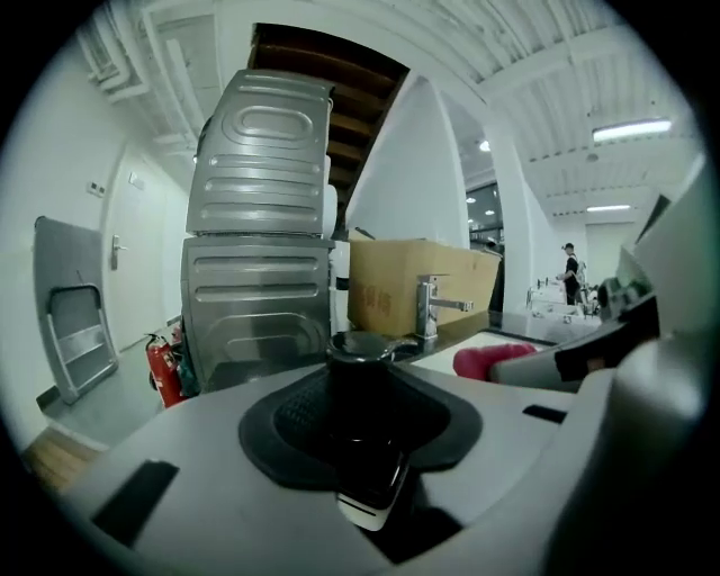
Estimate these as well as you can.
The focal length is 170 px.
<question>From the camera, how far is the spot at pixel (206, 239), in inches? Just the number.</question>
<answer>16.6</answer>
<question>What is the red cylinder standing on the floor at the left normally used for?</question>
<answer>It is a fire extinguisher, used for putting out small fires.</answer>
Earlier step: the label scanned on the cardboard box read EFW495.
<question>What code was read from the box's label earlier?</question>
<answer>The code read from the label was EFW495.</answer>
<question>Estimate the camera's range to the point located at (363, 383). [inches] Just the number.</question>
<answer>3.3</answer>
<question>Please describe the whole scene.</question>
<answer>This is a wide fisheye view of a white indoor space, with two grey metal-panelled units stacked one on the other next to a cardboard box and a chrome tap. A folded step stool leans against the wall by a white door on the left, near a red fire extinguisher. On the right, a person in dark clothes stands in the background under bright ceiling lights.</answer>
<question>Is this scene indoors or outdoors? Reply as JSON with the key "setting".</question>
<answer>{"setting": "indoors"}</answer>
